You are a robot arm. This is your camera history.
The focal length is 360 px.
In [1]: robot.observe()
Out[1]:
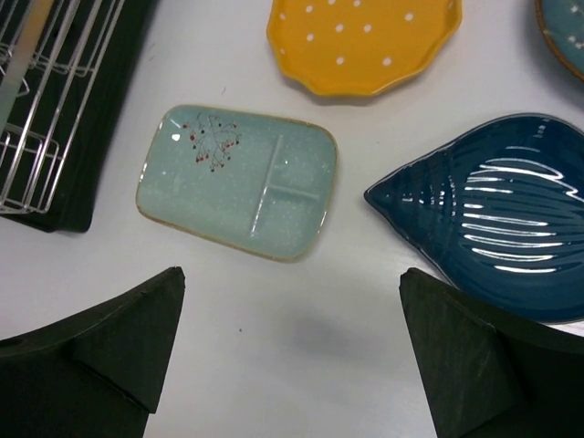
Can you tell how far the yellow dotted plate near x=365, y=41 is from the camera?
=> 358mm
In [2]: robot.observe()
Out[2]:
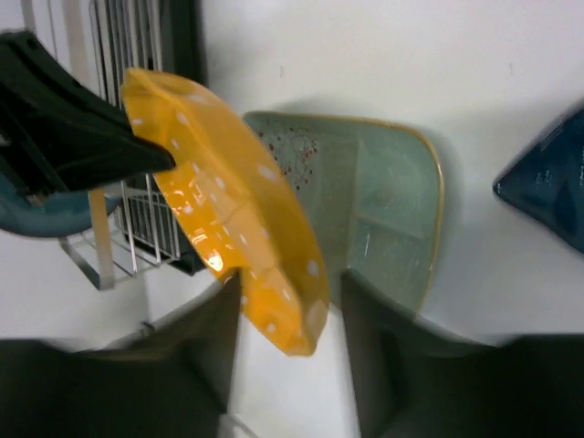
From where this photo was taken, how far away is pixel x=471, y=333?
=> 218mm
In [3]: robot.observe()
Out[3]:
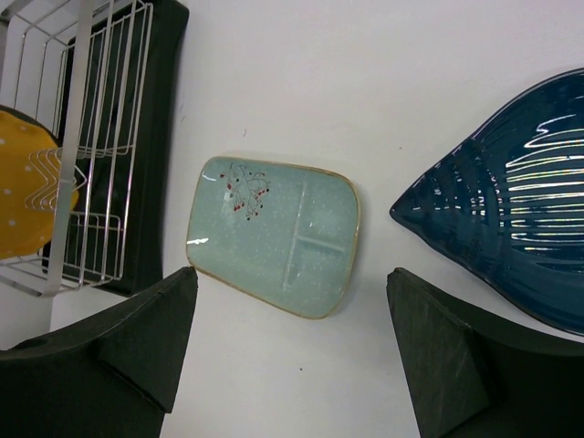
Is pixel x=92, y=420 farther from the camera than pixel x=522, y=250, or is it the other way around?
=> Pixel x=522, y=250
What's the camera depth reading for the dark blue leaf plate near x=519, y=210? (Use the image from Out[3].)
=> 242mm
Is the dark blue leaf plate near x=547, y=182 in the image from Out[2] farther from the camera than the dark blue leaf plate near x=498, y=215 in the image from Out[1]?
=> Nope
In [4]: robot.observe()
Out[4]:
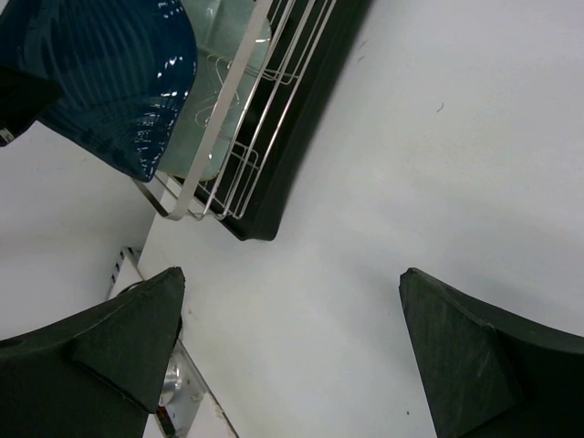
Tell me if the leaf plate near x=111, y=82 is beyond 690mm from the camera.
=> Nope
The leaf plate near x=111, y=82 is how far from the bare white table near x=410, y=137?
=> 285mm
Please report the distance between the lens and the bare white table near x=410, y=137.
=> 341mm
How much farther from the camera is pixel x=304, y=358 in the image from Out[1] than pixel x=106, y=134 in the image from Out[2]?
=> 87mm
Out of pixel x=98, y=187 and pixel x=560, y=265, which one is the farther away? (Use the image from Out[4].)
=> Pixel x=98, y=187
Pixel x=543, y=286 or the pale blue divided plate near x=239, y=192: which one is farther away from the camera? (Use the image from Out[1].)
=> The pale blue divided plate near x=239, y=192
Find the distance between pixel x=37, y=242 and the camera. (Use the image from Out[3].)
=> 502mm
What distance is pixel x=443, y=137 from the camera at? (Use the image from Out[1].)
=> 327mm
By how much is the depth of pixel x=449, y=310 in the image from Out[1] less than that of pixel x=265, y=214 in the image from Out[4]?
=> 316mm
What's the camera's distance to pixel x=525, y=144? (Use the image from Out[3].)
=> 240mm
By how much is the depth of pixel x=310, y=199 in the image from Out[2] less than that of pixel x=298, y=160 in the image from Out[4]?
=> 129mm
